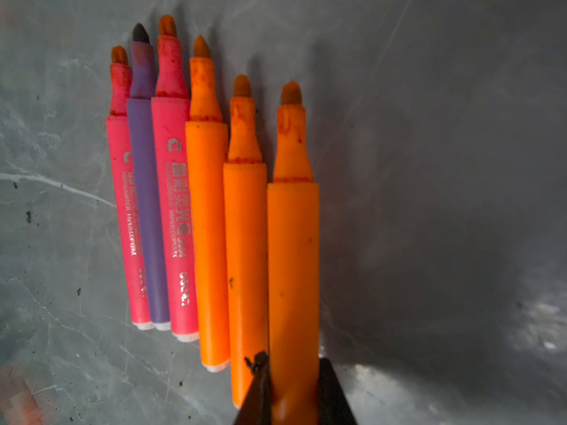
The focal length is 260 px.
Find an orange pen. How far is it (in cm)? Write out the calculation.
Position in the image: (300, 387)
Edges: (268, 273), (318, 273)
Span in pixels = 318 - 268 = 50 px
Actual span ≈ 1.3 cm
Depth = focal length × actual span / span in pixels = 260 × 1.3 / 50 = 6.8 cm
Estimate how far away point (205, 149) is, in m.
0.096
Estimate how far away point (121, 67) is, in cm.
11.4
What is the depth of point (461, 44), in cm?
6.7
